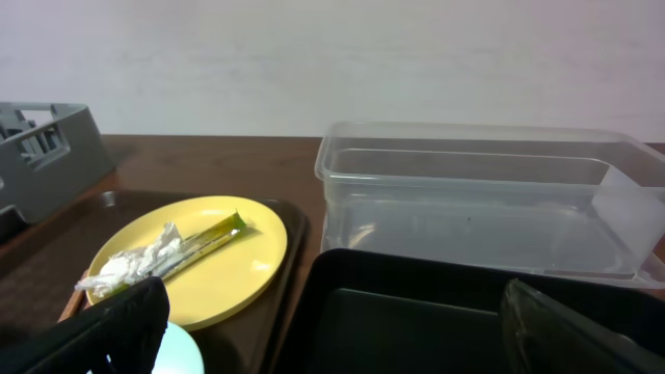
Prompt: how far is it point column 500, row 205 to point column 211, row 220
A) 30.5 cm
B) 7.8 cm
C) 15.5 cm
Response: A)

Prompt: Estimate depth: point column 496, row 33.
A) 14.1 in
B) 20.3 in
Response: B)

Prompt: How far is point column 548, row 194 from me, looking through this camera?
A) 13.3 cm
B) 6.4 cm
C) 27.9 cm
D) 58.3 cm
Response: C)

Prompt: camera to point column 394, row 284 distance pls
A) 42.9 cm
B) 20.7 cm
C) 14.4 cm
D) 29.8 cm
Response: D)

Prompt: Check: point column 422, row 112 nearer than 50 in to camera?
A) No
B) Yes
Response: B)

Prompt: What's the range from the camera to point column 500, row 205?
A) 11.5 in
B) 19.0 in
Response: A)

